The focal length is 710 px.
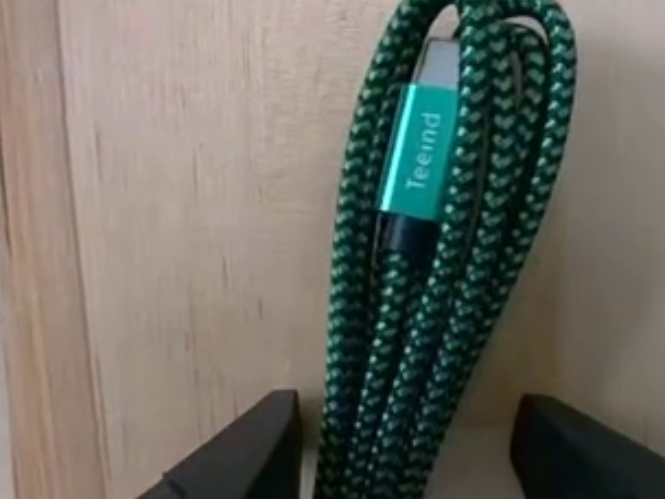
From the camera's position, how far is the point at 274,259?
108mm

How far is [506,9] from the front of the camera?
87 millimetres

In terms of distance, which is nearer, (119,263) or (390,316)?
(390,316)

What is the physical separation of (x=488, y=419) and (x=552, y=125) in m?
0.047

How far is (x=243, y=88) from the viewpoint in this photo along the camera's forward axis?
10.7 centimetres

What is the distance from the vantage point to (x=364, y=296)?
0.298 feet

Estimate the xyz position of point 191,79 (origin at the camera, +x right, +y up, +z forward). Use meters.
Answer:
(-0.021, 0.025, 0.108)

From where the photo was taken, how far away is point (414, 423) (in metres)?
0.090

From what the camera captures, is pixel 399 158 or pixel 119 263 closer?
pixel 399 158

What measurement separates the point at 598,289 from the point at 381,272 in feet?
0.121

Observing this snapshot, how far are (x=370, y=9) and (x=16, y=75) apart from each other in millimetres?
54

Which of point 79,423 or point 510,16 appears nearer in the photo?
point 510,16

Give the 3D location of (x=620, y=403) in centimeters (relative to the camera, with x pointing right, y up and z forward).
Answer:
(4.4, -2.4, 10.5)

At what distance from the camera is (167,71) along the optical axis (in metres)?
0.108

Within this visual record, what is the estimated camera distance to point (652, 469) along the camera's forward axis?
0.247ft

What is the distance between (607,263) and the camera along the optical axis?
0.341 ft

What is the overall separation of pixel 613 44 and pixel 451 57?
0.104 ft

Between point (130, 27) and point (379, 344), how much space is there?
0.060 m

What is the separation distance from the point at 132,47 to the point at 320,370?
2.19 inches

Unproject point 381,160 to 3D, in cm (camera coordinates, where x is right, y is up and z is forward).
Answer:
(0.6, 1.1, 8.9)

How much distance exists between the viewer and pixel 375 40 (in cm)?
10.5
